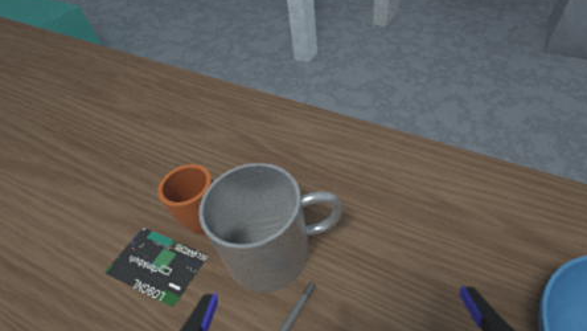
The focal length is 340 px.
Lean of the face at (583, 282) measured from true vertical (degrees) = 32
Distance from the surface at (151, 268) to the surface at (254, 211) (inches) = 4.4
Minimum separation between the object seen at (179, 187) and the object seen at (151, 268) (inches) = 0.6
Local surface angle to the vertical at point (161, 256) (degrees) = 90
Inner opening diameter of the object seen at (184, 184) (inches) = 1.6
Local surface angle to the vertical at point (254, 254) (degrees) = 0
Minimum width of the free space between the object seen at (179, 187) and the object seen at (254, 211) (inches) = 0.6
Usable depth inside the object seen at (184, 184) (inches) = 2.5
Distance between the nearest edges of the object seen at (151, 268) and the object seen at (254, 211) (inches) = 0.8
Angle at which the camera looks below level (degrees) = 49
